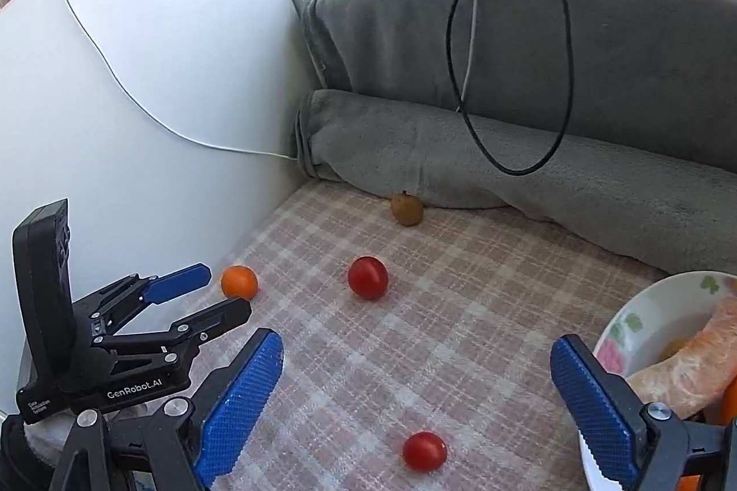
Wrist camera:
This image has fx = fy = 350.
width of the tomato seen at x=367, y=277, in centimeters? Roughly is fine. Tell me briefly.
The span of the tomato seen at x=367, y=277 from edge to edge is 3 centimeters.
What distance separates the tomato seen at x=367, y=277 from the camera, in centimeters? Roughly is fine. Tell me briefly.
The tomato seen at x=367, y=277 sits 26 centimeters from the camera.
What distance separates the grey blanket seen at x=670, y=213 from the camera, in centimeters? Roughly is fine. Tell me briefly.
The grey blanket seen at x=670, y=213 appears at a camera distance of 19 centimeters.
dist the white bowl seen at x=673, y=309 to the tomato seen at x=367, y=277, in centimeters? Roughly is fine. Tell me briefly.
Straight-line distance, the white bowl seen at x=673, y=309 to the tomato seen at x=367, y=277: 22 centimeters.
